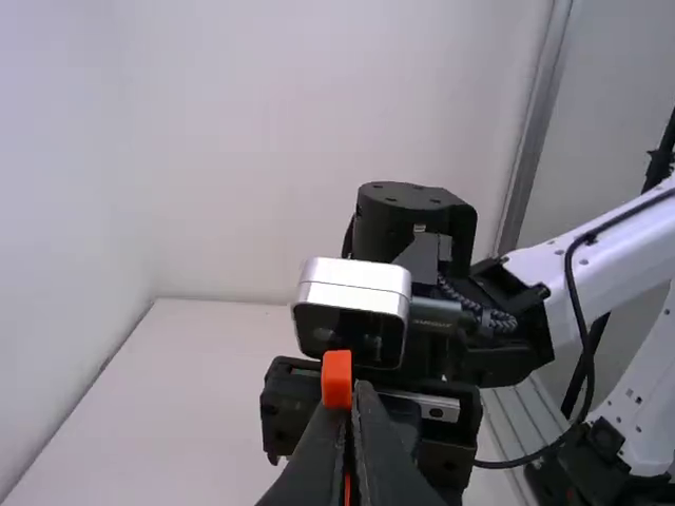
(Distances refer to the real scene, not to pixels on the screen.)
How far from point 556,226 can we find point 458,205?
0.711 m

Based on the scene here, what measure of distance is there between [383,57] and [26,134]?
58.0cm

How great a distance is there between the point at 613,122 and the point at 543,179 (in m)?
0.150

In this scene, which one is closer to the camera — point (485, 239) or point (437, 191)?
point (437, 191)

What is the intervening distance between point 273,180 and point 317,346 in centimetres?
72.9

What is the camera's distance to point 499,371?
263mm

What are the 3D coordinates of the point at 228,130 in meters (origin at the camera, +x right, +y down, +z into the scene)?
(-0.233, -0.250, 0.808)

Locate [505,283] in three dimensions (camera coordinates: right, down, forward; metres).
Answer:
(0.114, 0.019, 0.295)

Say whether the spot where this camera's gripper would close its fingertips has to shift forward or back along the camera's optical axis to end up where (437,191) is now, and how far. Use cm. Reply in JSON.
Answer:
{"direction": "forward", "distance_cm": 17.5}

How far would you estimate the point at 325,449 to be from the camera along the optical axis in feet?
0.211

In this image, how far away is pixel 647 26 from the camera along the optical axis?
64.2cm

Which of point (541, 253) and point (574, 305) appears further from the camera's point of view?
point (541, 253)

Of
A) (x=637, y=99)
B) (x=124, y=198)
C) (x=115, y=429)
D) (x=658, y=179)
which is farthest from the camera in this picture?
(x=124, y=198)

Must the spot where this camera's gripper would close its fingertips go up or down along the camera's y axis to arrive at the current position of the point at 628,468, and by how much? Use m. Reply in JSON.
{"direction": "down", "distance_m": 0.170}

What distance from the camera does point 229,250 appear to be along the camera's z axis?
3.007 ft

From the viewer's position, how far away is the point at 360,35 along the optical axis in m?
0.746

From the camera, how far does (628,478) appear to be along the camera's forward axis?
38.9 centimetres

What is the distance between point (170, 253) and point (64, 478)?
48.4cm

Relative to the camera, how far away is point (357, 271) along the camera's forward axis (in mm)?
153

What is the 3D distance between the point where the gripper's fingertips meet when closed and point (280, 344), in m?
0.770

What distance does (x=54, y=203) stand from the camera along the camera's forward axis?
0.601 m

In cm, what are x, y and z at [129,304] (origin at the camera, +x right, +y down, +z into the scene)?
(-44.8, 9.7, 84.3)

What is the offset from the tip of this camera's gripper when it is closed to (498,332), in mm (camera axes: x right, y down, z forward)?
(96, 13, 165)

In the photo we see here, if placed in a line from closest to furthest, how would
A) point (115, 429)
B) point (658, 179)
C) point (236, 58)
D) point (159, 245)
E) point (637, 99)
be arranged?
1. point (658, 179)
2. point (115, 429)
3. point (637, 99)
4. point (236, 58)
5. point (159, 245)

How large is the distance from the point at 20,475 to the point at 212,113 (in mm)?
647

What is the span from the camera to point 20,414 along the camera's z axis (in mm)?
549

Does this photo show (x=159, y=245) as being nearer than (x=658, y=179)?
No
